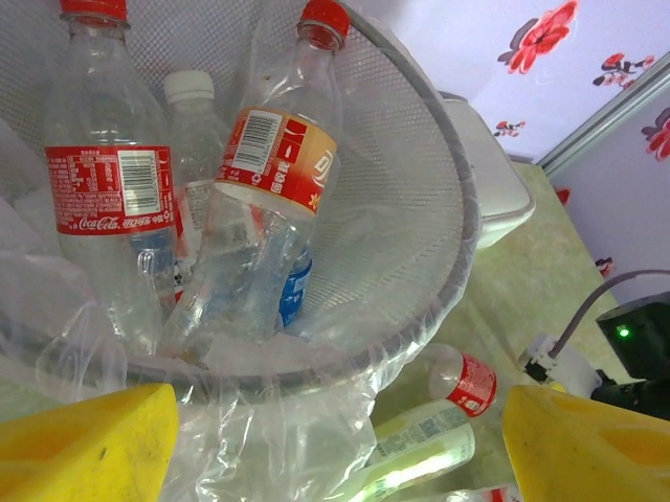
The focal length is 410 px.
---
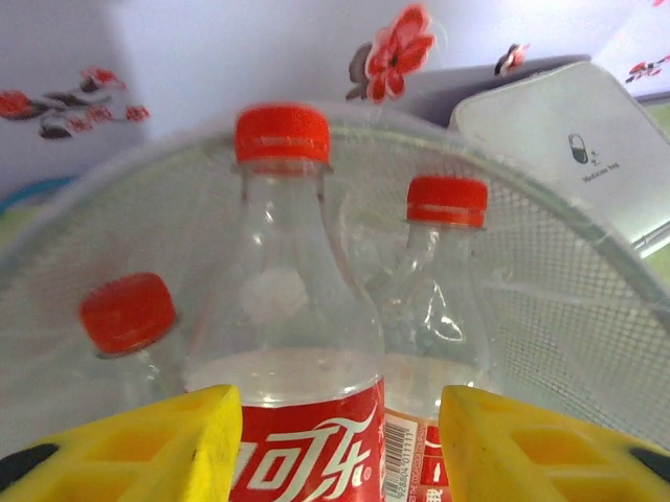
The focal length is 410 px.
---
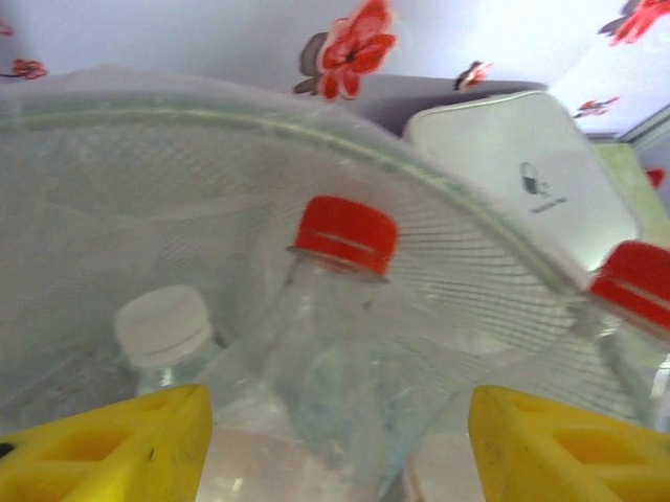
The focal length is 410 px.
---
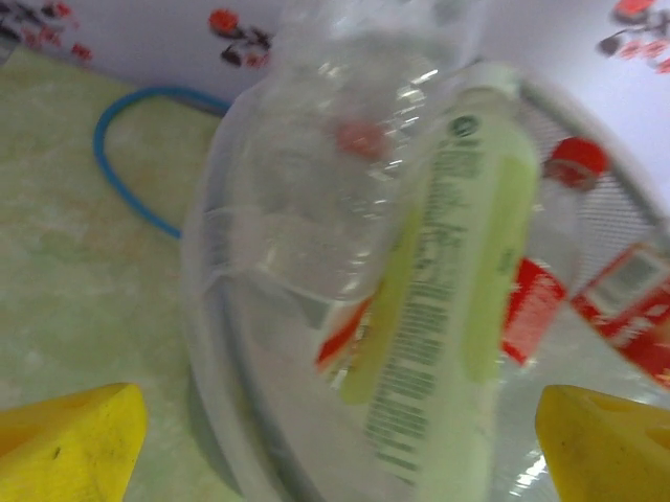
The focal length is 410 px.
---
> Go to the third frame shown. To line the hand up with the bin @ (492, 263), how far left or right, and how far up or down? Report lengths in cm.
Right 4.5 centimetres, up 1.0 centimetres
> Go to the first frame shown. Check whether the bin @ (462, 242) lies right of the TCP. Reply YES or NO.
YES
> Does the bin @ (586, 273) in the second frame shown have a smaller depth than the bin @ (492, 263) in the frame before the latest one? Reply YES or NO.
NO
